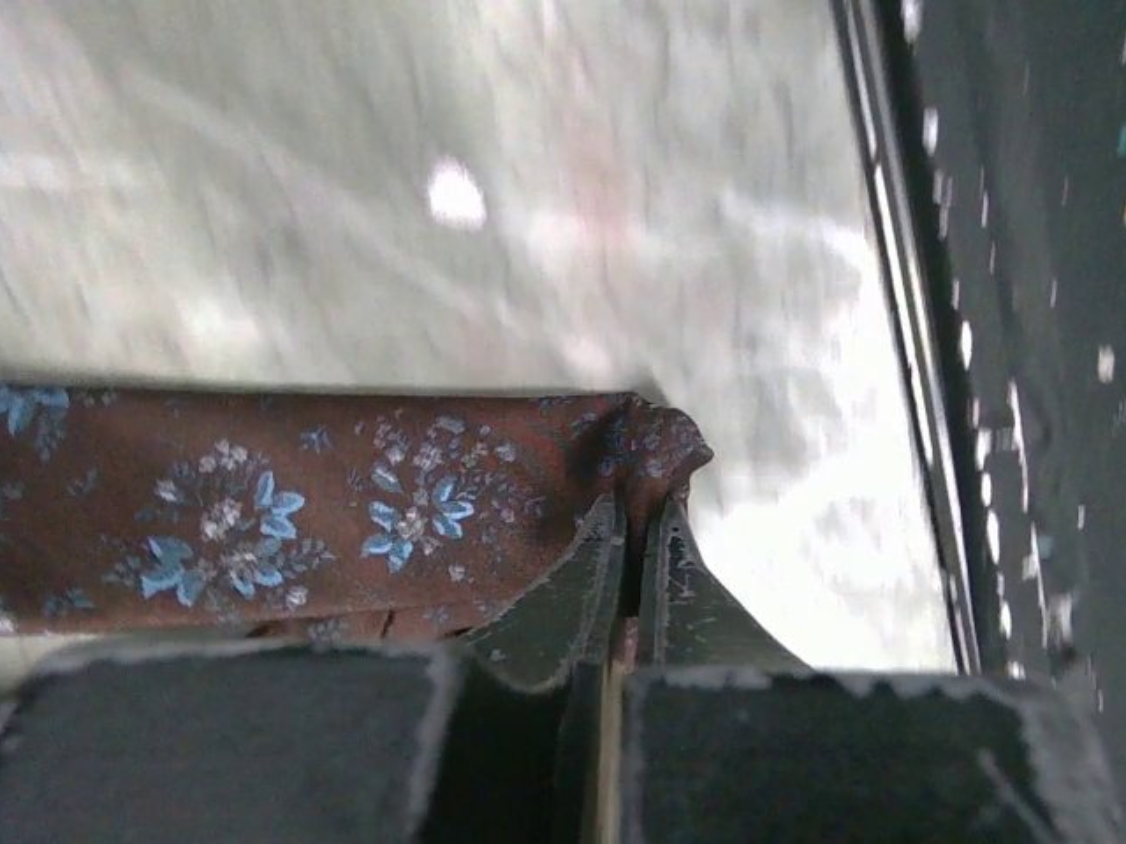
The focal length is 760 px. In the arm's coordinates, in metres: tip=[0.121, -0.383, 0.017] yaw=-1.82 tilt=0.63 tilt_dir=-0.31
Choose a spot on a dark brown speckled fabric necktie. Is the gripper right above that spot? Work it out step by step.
Dark brown speckled fabric necktie: pixel (326, 517)
Spot straight below the gripper: (647, 504)
Gap right in the picture ≈ -0.063 m
Gap up in the picture ≈ -0.001 m
Picture right, in the arm's axes = (cos(yaw), sin(yaw)) = (cos(-1.82), sin(-1.82)) = (-0.247, -0.969)
Picture up, in the arm's axes = (-sin(yaw), cos(yaw)) = (0.969, -0.247)
Move = gap right * picture right + gap up * picture up = -0.063 * (-0.247, -0.969) + (-0.001) * (0.969, -0.247) = (0.015, 0.061) m
Goal = tip + move = (0.121, -0.383) + (0.015, 0.061) = (0.136, -0.322) m
Distance to move = sqrt(0.015^2 + 0.061^2) = 0.063 m
Lined up (within 0.02 m)? 0.063 >= 0.02, so no
